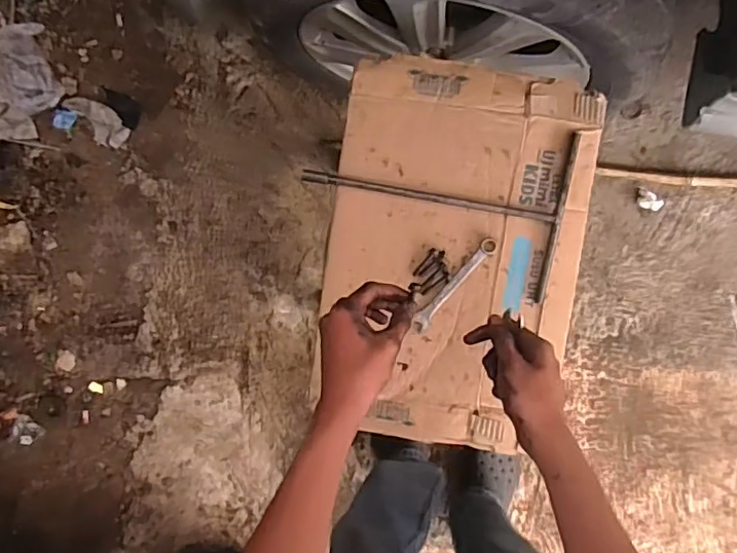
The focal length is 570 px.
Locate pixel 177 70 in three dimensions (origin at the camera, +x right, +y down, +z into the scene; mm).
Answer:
(-365, -393, 1077)

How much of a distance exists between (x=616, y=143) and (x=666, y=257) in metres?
0.24

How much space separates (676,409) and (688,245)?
0.32 metres

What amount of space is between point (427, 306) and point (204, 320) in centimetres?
60.9

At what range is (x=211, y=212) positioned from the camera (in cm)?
111.1

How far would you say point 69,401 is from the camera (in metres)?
1.14

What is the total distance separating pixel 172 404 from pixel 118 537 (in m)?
0.31

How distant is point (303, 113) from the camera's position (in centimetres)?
110.0

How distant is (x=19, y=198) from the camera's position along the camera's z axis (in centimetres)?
108.3

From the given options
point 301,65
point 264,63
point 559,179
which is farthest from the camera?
point 264,63

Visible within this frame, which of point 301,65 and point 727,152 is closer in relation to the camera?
point 301,65

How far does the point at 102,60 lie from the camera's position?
1.06 meters

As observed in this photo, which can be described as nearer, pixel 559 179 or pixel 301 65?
pixel 559 179

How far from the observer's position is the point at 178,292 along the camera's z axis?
44.31 inches

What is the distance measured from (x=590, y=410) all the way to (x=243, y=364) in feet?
2.28

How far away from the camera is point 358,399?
47.3cm

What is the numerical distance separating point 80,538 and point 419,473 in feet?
2.44

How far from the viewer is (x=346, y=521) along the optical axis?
0.79 meters

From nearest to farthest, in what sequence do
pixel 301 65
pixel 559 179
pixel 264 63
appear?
1. pixel 559 179
2. pixel 301 65
3. pixel 264 63

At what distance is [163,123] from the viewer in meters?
1.09

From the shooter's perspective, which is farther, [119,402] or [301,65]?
[119,402]

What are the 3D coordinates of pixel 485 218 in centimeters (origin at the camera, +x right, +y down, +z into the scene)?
(13.4, -6.7, 67.3)

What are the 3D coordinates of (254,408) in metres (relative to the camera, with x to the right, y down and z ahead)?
(-0.235, 0.271, 1.169)
